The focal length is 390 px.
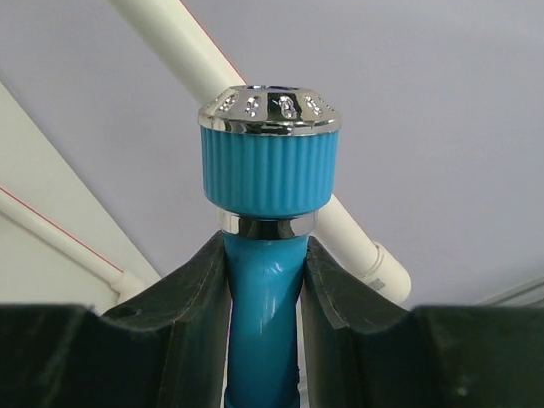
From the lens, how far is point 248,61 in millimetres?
512

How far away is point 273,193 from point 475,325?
0.062 m

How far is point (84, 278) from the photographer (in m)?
0.534

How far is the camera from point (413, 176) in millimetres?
522

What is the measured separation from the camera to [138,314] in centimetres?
7.4

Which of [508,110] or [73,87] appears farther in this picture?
[73,87]

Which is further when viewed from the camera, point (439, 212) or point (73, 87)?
point (73, 87)

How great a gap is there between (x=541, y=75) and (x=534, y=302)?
0.977 ft

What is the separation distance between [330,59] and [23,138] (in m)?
0.454

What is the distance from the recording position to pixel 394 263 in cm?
29.2

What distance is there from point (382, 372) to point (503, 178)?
0.540 meters

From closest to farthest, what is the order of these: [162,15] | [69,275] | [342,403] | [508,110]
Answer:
[342,403]
[162,15]
[508,110]
[69,275]

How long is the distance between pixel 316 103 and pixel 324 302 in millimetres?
48

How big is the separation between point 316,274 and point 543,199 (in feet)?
1.708

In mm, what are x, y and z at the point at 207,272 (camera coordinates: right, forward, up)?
(-17, 103, -18)

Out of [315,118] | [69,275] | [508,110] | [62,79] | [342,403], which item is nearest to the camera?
[342,403]

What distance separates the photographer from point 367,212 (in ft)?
1.827

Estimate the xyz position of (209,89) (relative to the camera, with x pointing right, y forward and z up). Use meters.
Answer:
(-0.031, 0.196, 0.058)

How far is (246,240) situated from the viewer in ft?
0.339

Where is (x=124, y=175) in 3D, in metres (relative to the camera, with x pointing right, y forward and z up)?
(-0.231, 0.611, 0.045)

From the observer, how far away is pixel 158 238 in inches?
25.30

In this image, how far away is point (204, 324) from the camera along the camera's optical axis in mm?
84
